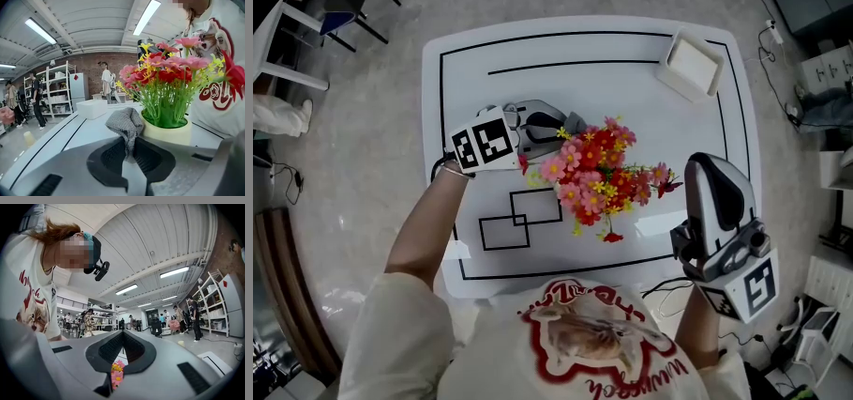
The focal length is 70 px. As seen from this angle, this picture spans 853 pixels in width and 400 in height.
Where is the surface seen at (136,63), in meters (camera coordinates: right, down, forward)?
(0.645, -1.625, 3.044)

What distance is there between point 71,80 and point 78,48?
1.73m

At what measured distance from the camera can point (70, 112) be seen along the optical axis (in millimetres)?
2313

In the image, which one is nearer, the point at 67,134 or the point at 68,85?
the point at 67,134

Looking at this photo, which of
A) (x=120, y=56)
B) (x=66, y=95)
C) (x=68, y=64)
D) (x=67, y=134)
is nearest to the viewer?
(x=67, y=134)

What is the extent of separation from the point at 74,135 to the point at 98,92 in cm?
296.6

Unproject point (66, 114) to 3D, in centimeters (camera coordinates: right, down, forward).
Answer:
(-232.4, 66.0, 239.5)

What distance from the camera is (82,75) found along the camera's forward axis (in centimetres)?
220.6

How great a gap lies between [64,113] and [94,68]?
2.21 m

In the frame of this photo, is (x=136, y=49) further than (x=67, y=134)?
Yes

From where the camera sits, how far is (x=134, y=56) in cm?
296.5

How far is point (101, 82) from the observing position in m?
2.94

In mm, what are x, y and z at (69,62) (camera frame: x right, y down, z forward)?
(-2463, -1636, 2566)

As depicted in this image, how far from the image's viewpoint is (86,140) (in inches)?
6.68

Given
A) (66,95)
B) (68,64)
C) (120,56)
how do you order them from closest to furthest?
(68,64) < (66,95) < (120,56)

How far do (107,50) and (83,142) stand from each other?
129.02 inches

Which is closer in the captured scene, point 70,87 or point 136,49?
point 70,87

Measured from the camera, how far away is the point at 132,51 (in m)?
2.76

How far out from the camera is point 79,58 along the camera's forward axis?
2.63 m

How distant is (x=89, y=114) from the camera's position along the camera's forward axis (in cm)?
29.9

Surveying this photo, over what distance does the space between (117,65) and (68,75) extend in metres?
2.04

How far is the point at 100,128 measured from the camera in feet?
0.76

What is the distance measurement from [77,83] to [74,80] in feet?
0.60
